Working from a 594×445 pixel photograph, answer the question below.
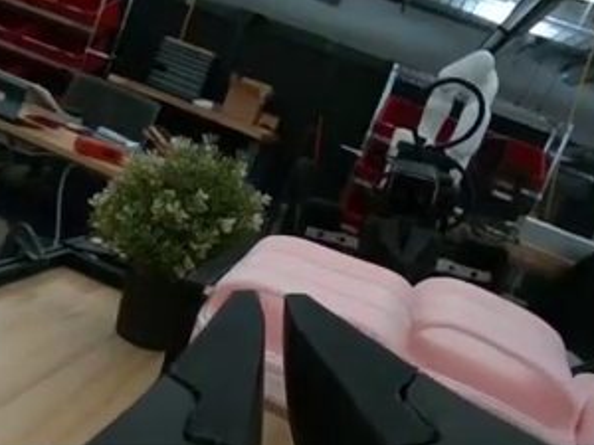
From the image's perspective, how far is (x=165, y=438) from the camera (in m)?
0.059

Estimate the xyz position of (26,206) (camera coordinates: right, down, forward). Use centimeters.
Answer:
(-109.3, -6.4, 247.8)

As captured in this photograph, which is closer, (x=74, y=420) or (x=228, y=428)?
(x=228, y=428)

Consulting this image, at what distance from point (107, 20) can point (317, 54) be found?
5.135ft

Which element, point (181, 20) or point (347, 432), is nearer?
point (347, 432)

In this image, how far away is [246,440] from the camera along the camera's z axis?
6.2 cm

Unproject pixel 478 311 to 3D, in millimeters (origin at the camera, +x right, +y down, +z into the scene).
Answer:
(106, 53, 396)

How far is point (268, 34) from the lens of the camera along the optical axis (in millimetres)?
4782

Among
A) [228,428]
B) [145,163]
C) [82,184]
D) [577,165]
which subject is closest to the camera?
[228,428]

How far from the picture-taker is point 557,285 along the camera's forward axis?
2294 millimetres

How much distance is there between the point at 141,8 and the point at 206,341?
513.6cm

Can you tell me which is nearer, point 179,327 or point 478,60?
point 179,327

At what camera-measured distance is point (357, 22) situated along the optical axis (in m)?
4.913

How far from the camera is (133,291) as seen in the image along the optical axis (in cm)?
64.1

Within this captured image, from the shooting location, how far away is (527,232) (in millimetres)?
2438

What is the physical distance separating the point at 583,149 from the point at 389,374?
544.0 cm

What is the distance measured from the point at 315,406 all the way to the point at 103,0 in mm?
4966

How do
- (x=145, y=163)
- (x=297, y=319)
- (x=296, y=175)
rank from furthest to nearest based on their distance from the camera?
(x=296, y=175)
(x=145, y=163)
(x=297, y=319)

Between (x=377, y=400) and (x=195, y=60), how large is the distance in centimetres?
472.9

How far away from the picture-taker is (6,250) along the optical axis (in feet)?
2.416

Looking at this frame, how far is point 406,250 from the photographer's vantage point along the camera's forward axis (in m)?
0.579

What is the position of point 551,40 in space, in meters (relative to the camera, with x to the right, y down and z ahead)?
(1.895, -1.373, 5.067)

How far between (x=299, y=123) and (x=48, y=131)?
2.602m
